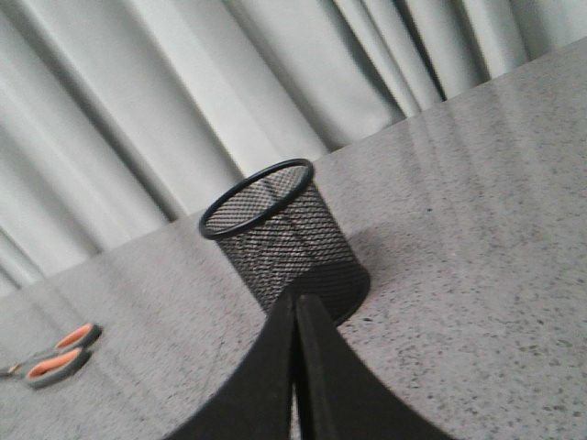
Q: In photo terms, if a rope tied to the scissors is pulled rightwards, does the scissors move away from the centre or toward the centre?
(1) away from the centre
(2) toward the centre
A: 2
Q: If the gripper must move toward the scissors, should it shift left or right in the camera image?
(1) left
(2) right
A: 1
